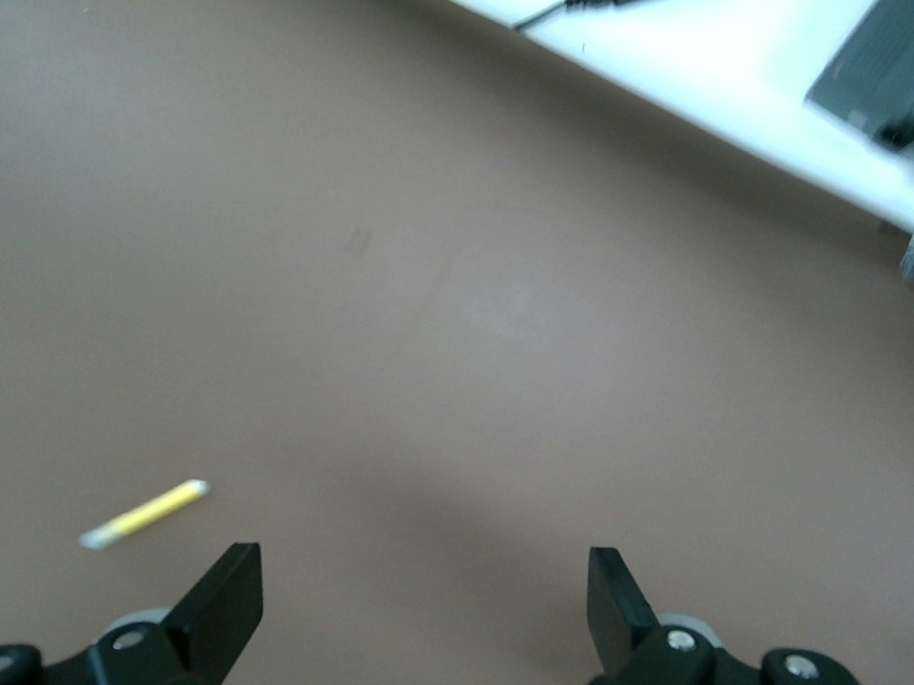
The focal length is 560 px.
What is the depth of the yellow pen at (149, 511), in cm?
60.8
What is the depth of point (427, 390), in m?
0.56
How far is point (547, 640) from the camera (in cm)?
53.0
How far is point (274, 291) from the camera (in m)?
0.58
